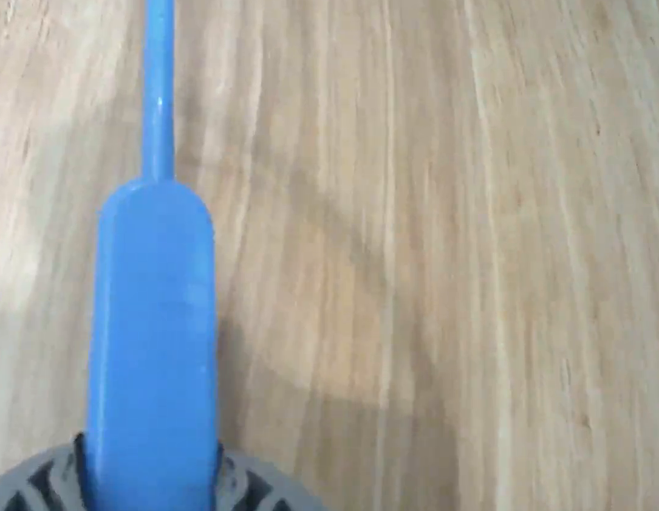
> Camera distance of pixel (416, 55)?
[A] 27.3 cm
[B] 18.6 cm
[B]
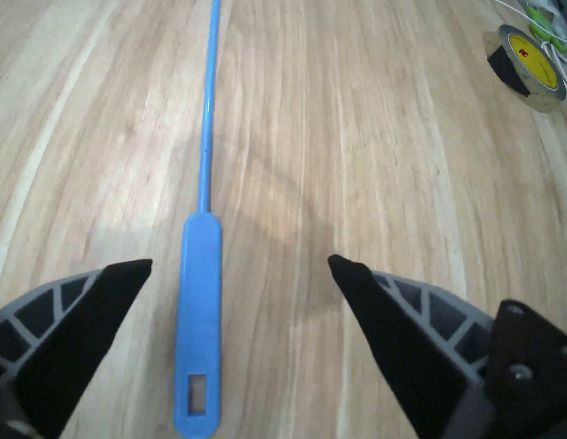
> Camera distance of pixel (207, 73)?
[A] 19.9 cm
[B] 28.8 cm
[A]
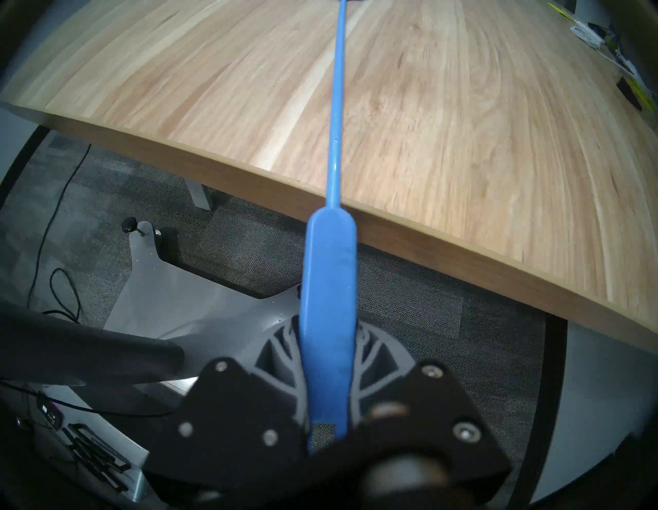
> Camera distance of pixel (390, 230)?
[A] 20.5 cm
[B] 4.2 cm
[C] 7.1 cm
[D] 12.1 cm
[D]
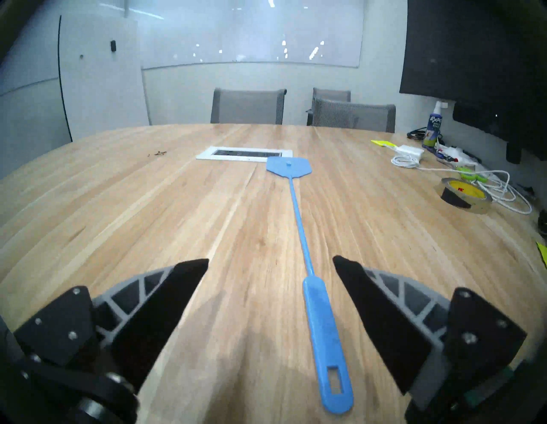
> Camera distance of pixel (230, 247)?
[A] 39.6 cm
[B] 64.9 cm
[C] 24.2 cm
[C]
